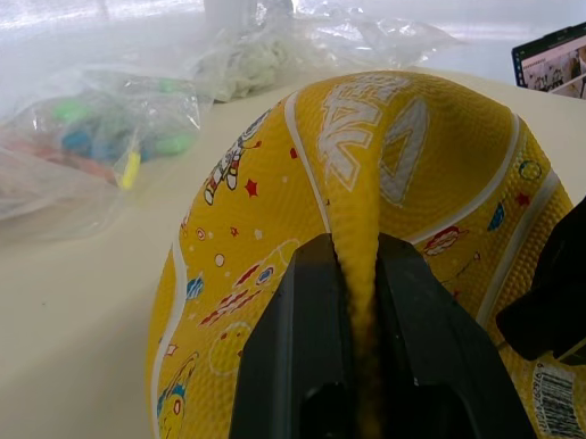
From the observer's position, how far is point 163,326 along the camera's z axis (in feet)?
0.52

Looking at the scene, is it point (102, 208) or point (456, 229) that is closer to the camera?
point (456, 229)

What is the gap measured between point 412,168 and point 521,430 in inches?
2.79

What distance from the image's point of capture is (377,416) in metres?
0.07

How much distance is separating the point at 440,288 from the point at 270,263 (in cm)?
6.6

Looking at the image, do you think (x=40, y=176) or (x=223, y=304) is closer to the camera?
(x=223, y=304)

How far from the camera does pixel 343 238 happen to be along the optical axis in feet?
0.25

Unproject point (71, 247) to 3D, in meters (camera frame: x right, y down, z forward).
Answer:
(-0.156, 0.020, 0.319)

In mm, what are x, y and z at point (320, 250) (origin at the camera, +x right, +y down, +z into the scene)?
(5, 5, 78)

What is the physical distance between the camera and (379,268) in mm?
75

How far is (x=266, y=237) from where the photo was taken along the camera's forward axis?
135 mm

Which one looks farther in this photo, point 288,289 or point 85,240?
point 85,240

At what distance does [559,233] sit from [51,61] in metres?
0.65

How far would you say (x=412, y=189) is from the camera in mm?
116

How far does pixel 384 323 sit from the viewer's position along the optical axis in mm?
68

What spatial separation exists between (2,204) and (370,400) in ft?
1.12

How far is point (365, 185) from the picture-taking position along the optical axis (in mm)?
82

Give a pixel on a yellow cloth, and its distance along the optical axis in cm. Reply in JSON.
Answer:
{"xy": [396, 191], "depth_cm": 11.3}
